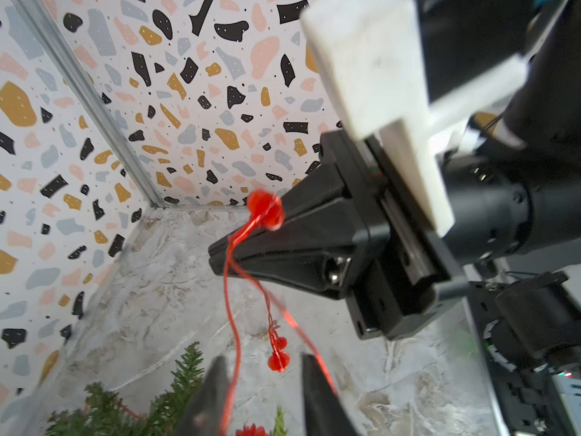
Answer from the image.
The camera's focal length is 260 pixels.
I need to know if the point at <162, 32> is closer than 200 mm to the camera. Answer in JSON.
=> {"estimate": false}
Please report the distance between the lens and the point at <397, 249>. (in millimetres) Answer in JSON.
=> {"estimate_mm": 121}
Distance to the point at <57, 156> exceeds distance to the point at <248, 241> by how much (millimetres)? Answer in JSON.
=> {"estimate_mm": 342}
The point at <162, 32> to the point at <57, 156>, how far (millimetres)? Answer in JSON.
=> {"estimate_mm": 306}
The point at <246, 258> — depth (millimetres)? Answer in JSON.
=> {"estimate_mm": 136}
